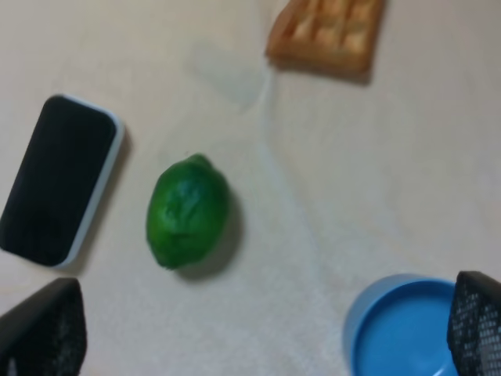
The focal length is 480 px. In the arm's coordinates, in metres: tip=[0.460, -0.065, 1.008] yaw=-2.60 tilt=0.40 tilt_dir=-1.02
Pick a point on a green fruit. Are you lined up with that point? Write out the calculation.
Green fruit: pixel (189, 209)
Spot straight below the gripper: (245, 226)
Offset right in the image ≈ -0.041 m
Offset up in the image ≈ 0.017 m
Image right, in the arm's axes = (cos(yaw), sin(yaw)) = (cos(-2.60), sin(-2.60)) = (-0.857, -0.516)
Image up, in the arm's axes = (-sin(yaw), cos(yaw)) = (0.516, -0.857)
Move = offset right × image right + offset up × image up = -0.041 × (-0.857, -0.516) + 0.017 × (0.516, -0.857) = (0.044, 0.007) m
Goal = tip + move = (0.460, -0.065) + (0.044, 0.007) = (0.504, -0.058) m
Length of the move = √(0.044² + 0.007²) = 0.045 m
Lined up (within 0.02 m)? 0.045 ≥ 0.02, so no
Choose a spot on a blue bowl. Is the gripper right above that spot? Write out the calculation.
Blue bowl: pixel (395, 325)
Spot straight below the gripper: (245, 226)
Offset right in the image ≈ 0.126 m
Offset up in the image ≈ -0.082 m
Image right, in the arm's axes = (cos(yaw), sin(yaw)) = (cos(-2.60), sin(-2.60)) = (-0.857, -0.516)
Image up, in the arm's axes = (-sin(yaw), cos(yaw)) = (0.516, -0.857)
Move = offset right × image right + offset up × image up = 0.126 × (-0.857, -0.516) + (-0.082) × (0.516, -0.857) = (-0.150, 0.005) m
Goal = tip + move = (0.460, -0.065) + (-0.150, 0.005) = (0.310, -0.060) m
Length of the move = √((-0.150)² + 0.005²) = 0.150 m
Lined up (within 0.02 m)? 0.150 ≥ 0.02, so no
